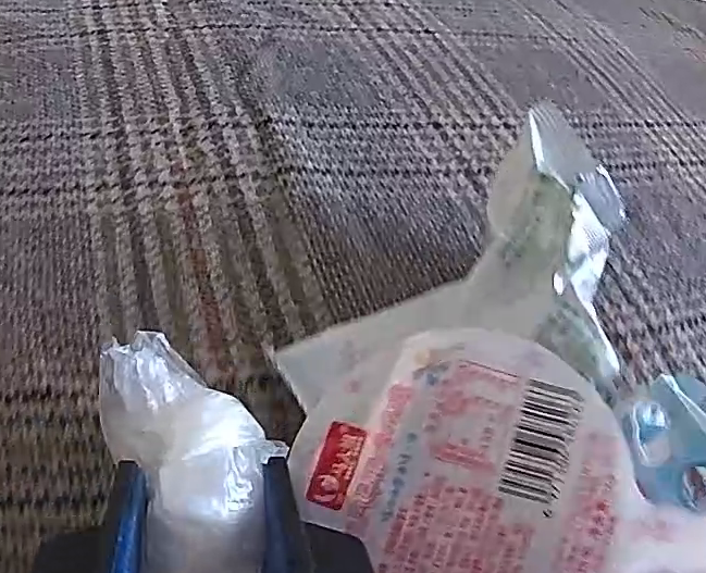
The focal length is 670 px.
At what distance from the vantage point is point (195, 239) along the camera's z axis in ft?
0.627

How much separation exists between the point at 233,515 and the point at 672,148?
0.899ft

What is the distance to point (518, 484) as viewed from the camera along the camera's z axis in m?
0.116

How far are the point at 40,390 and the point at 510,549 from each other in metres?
0.113

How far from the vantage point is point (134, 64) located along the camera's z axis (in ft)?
0.814

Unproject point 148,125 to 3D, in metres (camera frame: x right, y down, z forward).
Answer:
(-0.070, -0.057, 0.223)

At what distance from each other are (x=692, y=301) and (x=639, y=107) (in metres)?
0.131

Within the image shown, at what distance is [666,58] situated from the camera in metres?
0.368

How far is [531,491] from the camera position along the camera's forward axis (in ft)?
0.378

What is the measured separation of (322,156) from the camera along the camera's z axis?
228mm

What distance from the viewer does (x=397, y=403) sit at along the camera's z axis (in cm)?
12.5

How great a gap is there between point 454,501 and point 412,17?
0.268 m

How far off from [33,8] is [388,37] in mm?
169

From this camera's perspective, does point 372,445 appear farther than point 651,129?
No

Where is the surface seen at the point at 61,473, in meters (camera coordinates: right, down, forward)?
(-0.064, 0.042, 0.136)

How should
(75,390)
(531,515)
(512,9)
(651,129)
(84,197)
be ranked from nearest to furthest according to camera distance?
(531,515) < (75,390) < (84,197) < (651,129) < (512,9)

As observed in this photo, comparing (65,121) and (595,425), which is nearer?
(595,425)

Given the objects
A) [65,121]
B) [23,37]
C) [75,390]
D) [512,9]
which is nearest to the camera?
[75,390]

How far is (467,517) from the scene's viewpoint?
114 mm

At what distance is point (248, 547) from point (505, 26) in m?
0.311

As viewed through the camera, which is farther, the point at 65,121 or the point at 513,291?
the point at 65,121

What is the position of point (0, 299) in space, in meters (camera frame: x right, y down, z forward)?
(-0.094, 0.003, 0.163)

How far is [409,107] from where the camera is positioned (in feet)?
0.856
